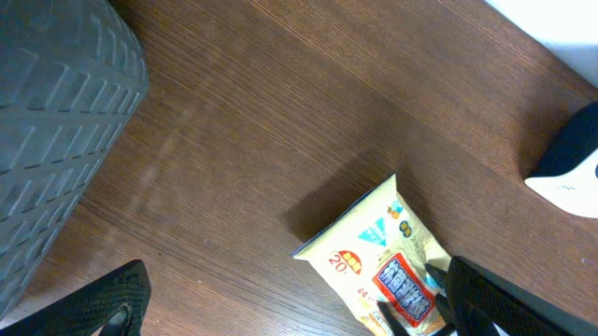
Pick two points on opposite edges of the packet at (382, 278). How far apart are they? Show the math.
True size ≈ 12.2 cm
Edges: (348, 306), (433, 237)
Size in the image = √((433 - 348)² + (306 - 237)²) = 109 px
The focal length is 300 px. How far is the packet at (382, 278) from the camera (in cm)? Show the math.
Distance = focal length · true size / size in the image = 300 · 12.2 / 109 = 33.6 cm
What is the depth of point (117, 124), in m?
0.26
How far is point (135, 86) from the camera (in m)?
0.25
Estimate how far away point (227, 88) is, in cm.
31.6
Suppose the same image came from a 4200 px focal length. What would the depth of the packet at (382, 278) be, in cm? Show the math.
Distance = focal length · true size / size in the image = 4200 · 12.2 / 109 = 470.1 cm
